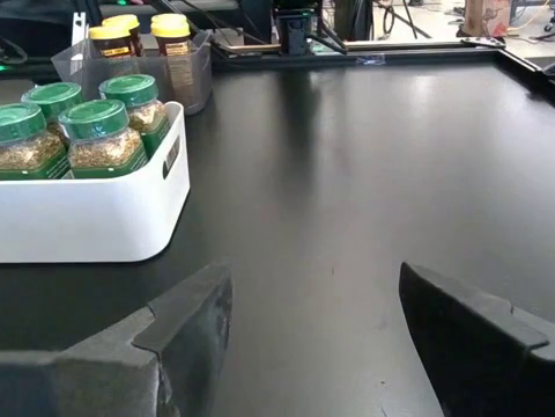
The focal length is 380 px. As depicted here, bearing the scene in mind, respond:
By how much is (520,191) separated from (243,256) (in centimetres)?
27.3

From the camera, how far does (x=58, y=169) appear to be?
284 millimetres

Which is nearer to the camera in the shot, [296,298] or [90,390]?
[90,390]

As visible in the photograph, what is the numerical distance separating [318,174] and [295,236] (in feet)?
0.33

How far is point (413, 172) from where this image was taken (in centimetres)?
39.2

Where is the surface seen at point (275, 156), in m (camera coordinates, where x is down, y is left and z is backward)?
(-0.059, 0.002, -0.430)

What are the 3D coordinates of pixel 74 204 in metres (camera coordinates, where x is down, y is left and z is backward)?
(-0.003, 0.138, -0.257)

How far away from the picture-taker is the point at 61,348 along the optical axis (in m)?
0.24

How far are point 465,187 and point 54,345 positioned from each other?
0.37 meters

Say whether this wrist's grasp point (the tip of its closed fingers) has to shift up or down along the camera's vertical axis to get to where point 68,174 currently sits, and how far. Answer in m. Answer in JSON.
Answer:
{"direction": "up", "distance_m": 0.046}

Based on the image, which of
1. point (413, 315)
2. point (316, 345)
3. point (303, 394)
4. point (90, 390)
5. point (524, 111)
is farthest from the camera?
point (524, 111)

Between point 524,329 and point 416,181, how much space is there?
331 millimetres

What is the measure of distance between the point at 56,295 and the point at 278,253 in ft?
0.55

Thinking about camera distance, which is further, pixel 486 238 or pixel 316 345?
pixel 486 238

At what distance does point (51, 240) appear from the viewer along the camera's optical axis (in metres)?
0.28

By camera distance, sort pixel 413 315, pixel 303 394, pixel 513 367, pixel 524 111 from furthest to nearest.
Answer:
pixel 524 111 → pixel 303 394 → pixel 413 315 → pixel 513 367

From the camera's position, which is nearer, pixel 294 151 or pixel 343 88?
pixel 294 151

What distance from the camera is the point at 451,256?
0.29 metres

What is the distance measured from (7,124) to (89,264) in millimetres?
116

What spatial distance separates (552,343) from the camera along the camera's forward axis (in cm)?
6.0

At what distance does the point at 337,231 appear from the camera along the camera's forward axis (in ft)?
1.05

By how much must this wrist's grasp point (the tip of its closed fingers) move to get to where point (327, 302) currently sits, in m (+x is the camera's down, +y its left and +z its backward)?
(0.046, -0.023, -0.152)

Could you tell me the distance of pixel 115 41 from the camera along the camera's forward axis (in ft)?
1.59

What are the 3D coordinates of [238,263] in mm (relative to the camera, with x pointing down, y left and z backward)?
(43, 30, -296)

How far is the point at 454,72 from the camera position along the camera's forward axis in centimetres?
64.7

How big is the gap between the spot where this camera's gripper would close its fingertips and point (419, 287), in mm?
27

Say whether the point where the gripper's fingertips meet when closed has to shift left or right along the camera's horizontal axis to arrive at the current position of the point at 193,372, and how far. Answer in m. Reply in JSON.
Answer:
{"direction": "left", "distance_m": 0.030}
